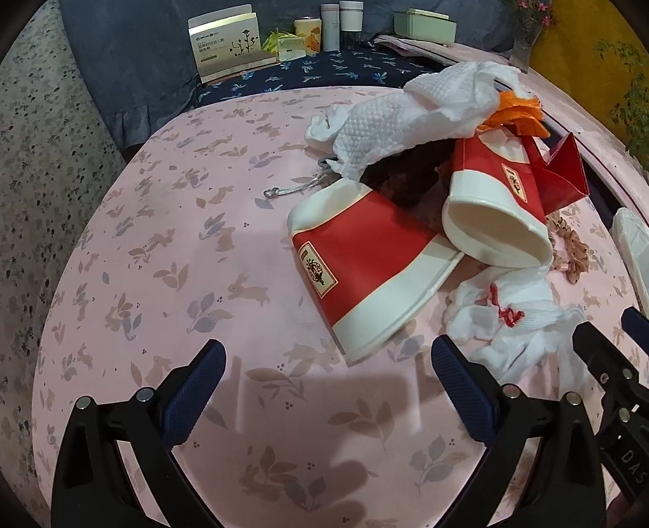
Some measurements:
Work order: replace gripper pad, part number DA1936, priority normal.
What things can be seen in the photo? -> Red and white paper cups or tubs, crumpled white tissue and plastic, an orange crumpled piece, a brown scrunchie, a pink patterned tablecloth, some boxes and containers at the back, and black gripper jaws.
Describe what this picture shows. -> Black gripper jaws with dark blue pads reach over a round table with a pink leaf-and-rabbit patterned cloth, where red and white paper containers lie tipped over among crumpled white tissue and plastic, with small boxes and containers behind.
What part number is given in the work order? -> DA1936
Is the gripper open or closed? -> It is open.
Does the camera see the pink rabbit-print tablecloth at [159, 260] from a shorter distance than the spot at [327, 418]? Return a boolean. -> False
